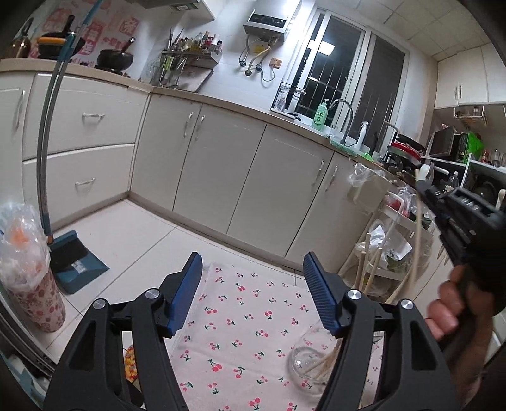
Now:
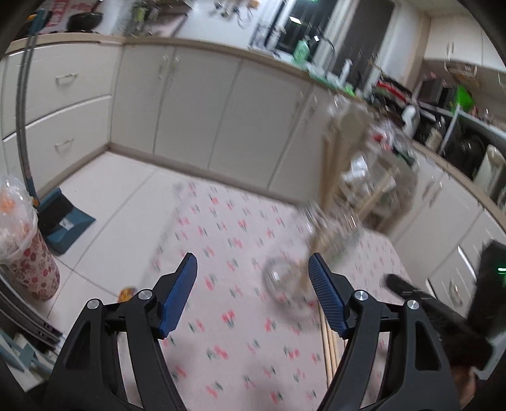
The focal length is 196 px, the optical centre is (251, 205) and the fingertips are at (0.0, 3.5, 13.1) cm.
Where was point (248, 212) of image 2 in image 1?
[272, 300]
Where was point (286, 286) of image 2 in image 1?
[308, 373]
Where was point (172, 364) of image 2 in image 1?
out of view
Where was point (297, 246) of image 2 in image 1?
[319, 332]
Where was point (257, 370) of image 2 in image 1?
out of view
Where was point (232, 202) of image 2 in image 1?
[257, 288]
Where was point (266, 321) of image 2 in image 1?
[288, 405]
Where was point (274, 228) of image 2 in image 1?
[298, 316]
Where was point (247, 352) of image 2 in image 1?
out of view
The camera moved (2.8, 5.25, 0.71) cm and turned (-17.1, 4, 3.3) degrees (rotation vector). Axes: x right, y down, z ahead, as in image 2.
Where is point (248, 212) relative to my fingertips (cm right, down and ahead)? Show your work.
Same point in image 1: (272, 300)
Lens distortion: too large to triangulate
Depth by eye ≈ 34.8 cm
Right of the camera = (x - centre x) × depth / focal length = (248 - 251) × 34.8 / 196 = -0.5 cm
Down from the camera = (y - centre y) × depth / focal length = (212 - 205) × 34.8 / 196 = 1.2 cm
Offset = (right, down, depth) - fingertips = (-0.5, 1.2, 34.8) - (0.0, 3.5, 13.1) = (-0.5, -2.3, 21.7) cm
If I closed now, would that point be between the fingertips? no
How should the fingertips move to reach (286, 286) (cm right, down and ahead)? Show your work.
Same point in image 1: (308, 373)
Lens distortion: too large to triangulate
Depth by eye ≈ 24.9 cm
Right of the camera ≈ 4.9 cm
Down from the camera ≈ 11.1 cm
Offset = (right, down, depth) - fingertips = (4.9, 11.1, 24.9) - (0.0, 3.5, 13.1) = (4.9, 7.6, 11.8) cm
If I closed now, would that point be between the fingertips? no
